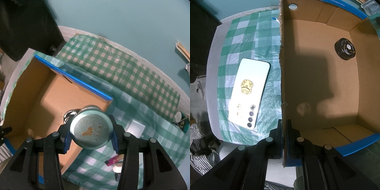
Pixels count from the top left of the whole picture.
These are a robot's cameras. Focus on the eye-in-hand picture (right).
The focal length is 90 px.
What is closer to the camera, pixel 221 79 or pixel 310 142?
pixel 310 142

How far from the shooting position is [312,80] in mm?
187

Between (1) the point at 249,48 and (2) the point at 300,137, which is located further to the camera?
(1) the point at 249,48

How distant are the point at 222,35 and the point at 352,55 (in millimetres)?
364

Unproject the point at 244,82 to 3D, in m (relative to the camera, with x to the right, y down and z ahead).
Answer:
(-0.090, -0.027, 0.184)

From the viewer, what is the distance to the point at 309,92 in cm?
18.8

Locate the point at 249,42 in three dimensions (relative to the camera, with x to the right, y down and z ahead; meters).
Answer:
(-0.087, -0.131, 0.182)

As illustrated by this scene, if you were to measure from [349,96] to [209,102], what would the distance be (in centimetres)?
38.3

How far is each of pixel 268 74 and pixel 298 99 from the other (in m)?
0.08

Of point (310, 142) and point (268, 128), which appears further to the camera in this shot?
point (268, 128)

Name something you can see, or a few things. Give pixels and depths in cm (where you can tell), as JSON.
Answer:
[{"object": "striped garment", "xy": [192, 156]}, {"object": "white phone", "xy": [249, 93], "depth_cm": 18.5}]

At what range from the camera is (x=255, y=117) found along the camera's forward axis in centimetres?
18.9

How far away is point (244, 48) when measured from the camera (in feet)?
0.60

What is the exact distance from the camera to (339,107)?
191 mm

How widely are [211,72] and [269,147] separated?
0.814 ft

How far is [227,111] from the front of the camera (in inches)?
7.45

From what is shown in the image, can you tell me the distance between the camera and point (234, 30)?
0.18 metres

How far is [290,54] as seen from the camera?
0.601 ft
